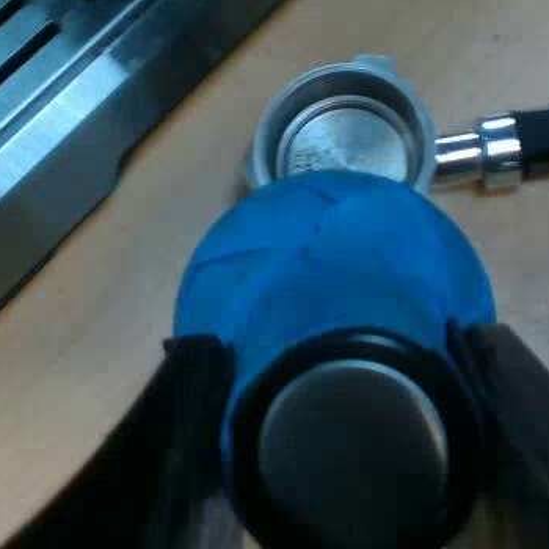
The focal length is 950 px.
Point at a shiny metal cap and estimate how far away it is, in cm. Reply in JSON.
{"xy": [353, 461], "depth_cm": 8.8}
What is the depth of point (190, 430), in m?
0.10
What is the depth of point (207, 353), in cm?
11.0
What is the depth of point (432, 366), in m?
0.09
